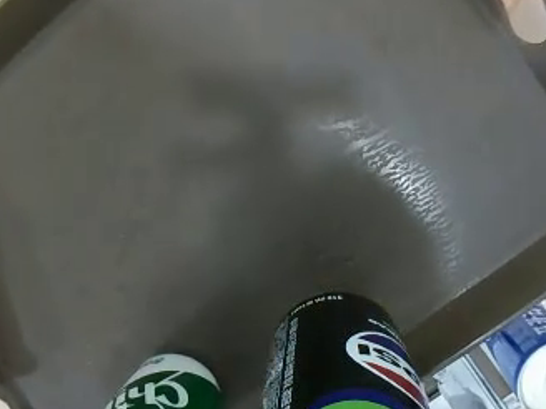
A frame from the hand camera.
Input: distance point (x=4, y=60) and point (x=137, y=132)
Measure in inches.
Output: Approximately 3.5 in.
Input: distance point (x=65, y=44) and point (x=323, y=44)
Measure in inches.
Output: Approximately 5.3 in.
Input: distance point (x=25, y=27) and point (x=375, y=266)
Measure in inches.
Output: Approximately 8.7 in.
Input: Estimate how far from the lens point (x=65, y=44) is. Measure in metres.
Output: Approximately 0.302 m.
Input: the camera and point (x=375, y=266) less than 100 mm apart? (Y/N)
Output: N.
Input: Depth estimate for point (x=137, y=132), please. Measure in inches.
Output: Approximately 12.0 in.
